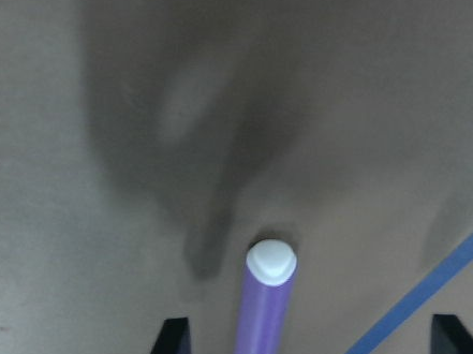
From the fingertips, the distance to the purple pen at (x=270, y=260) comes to 3.2 centimetres.
